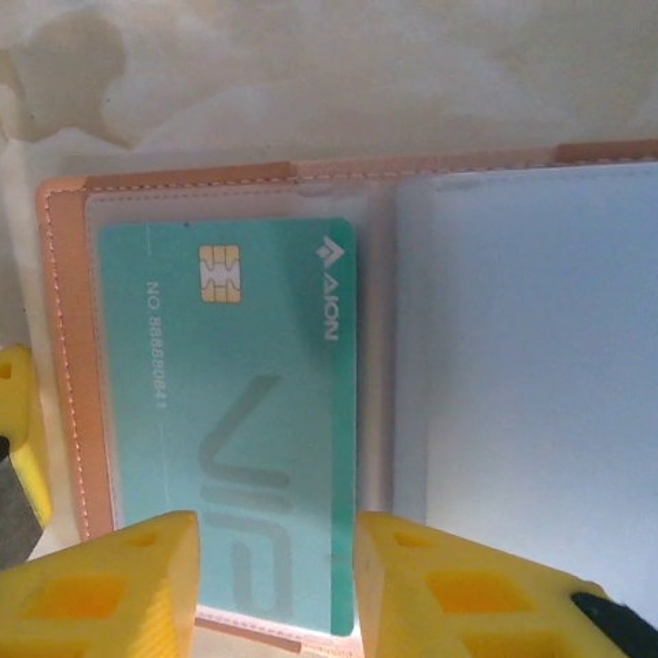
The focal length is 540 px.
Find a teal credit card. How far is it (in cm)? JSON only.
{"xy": [229, 314], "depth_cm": 10.6}
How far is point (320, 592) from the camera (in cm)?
11.1
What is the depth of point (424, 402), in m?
0.100
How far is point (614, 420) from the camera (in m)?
0.090
